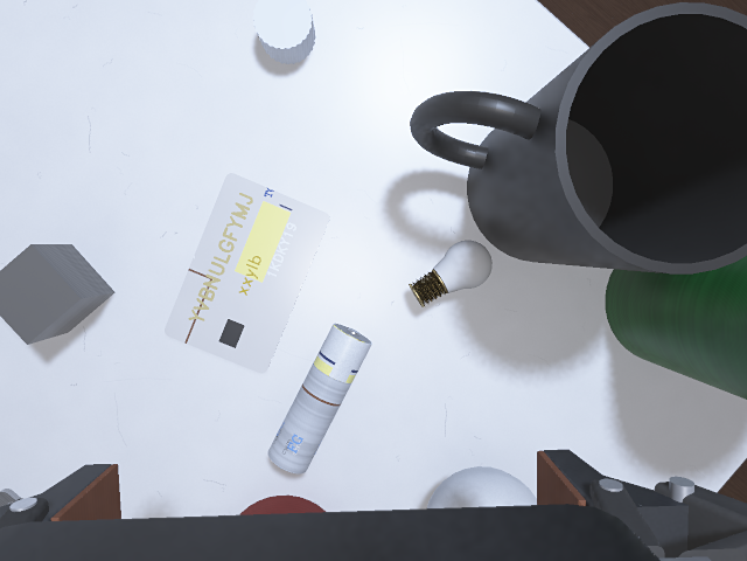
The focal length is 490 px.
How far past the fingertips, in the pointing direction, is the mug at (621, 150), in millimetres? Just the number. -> 106
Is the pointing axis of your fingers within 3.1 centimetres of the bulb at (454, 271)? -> no
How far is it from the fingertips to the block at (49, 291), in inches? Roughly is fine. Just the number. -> 6
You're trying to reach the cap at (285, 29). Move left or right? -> left
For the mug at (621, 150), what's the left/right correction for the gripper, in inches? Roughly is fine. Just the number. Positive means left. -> -5
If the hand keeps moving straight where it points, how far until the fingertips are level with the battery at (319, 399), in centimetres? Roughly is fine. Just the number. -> 10
